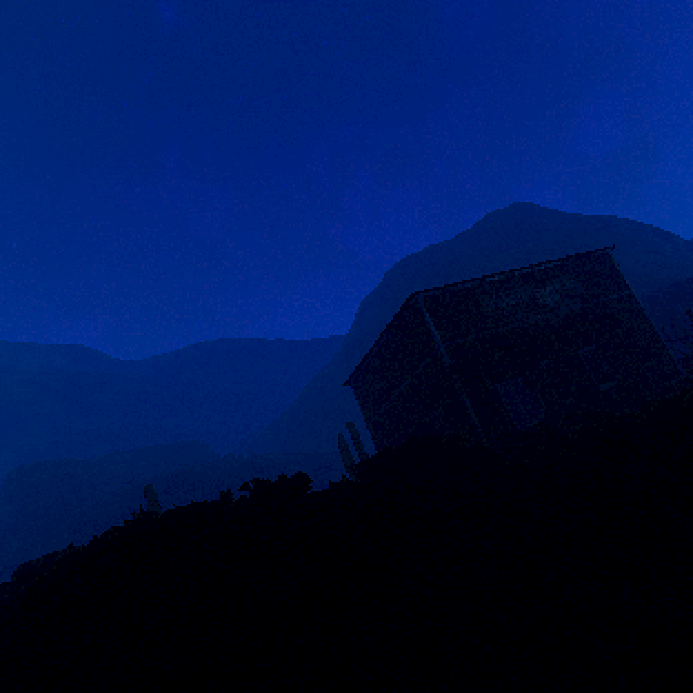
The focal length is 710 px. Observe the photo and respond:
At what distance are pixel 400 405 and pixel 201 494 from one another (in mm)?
27993

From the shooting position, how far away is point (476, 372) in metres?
23.1

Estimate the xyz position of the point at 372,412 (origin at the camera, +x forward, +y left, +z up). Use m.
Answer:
(31.35, -1.22, -2.64)

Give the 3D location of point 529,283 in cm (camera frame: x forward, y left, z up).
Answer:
(2760, -732, 252)

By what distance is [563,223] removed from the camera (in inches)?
2854

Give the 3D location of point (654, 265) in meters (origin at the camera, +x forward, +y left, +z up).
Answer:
(58.55, -26.62, 6.90)

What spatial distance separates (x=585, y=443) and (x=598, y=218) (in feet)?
195

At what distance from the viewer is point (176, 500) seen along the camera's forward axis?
173 feet

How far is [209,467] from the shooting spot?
56311mm

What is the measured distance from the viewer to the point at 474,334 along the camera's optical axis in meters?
25.8

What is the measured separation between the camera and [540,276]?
27958 mm

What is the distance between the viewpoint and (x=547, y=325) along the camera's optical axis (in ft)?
88.4

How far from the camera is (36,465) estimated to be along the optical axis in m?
63.5

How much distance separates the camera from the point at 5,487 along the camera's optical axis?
2442 inches
